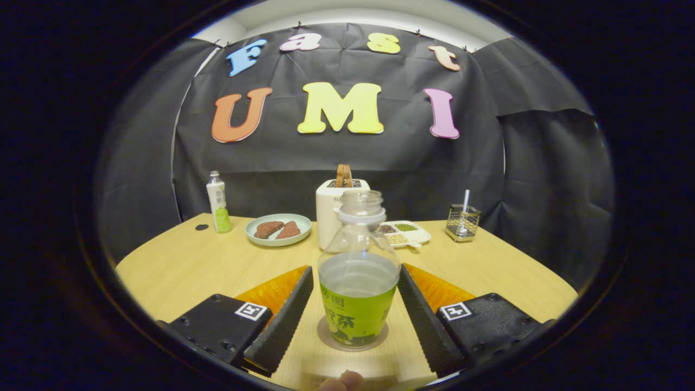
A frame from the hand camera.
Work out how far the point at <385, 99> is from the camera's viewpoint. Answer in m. About 0.614m
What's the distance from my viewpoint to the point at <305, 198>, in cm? About 63.8cm
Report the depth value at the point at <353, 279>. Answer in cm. About 9.9cm
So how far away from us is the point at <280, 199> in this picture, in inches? About 24.8in
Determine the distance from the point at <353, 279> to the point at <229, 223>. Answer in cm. About 52.0cm
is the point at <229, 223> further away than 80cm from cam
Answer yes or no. No
